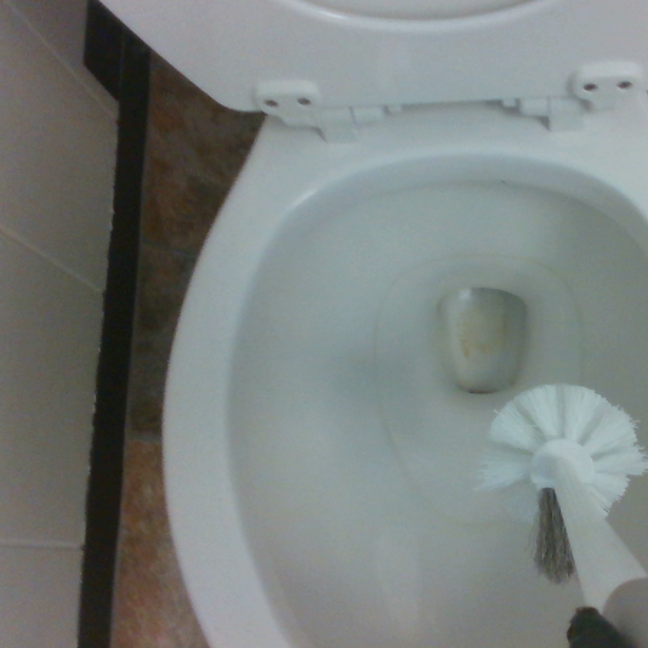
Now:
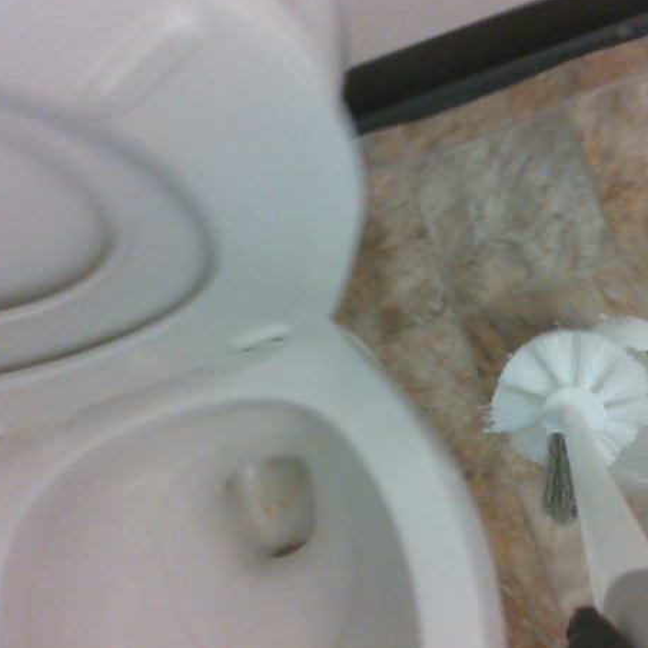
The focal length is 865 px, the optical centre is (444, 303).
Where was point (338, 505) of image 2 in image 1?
[548, 356]
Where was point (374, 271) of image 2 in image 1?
hidden
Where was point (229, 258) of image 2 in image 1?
out of view
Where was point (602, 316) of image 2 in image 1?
out of view
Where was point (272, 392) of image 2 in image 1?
[576, 162]
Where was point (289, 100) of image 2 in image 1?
out of view
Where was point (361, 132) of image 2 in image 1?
hidden
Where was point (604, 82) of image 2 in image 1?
out of view
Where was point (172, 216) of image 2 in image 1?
out of view
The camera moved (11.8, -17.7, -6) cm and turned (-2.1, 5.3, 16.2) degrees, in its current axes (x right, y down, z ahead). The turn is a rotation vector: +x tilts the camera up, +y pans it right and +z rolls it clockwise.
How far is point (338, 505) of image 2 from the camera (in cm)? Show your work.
In image 1: (548, 356)
Lens distortion: small
Without the rotation = (548, 356) rotated by (2.1, -5.3, -16.2) degrees = (475, 305)
Disparity in y = 305 − 505 = -200 px
Pixels from centre = 305 − 303 = 2 px
Depth = (focal length × move down − pixels from centre × move ahead) / disparity = (865 × (-17.7) − 2 × (-6)) / (-200) = (-15310.5 − (-12)) / (-200) = -15298.5 / (-200) = 76.5 cm
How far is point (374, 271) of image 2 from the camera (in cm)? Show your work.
In image 1: hidden, so can't triangulate
Estimated depth ≈ 97.0 cm
